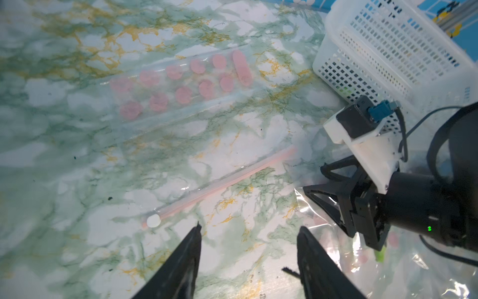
If a spotlight crossed the photo starting at the right edge, would it light the slider @ <153, 221> after or before lighting the centre? Answer in JSON. -> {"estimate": "after"}
Would the slider @ <153, 221> have to move leftward in the picture to reach its centre? Answer in JSON. -> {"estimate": "no"}
